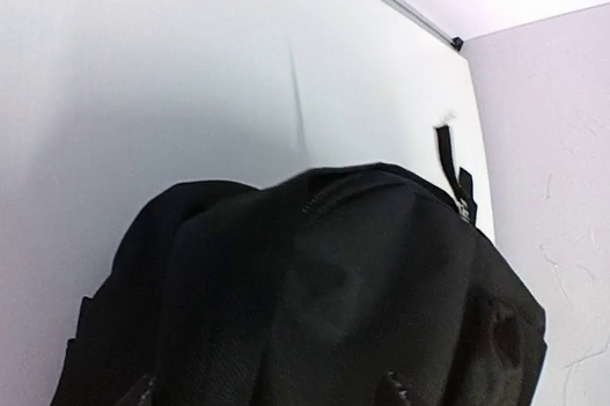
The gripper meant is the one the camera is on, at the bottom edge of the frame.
<question>Distance from the end of the fingers to the bag at (245,325), please. (Unit: cm)</question>
<answer>2.0cm</answer>
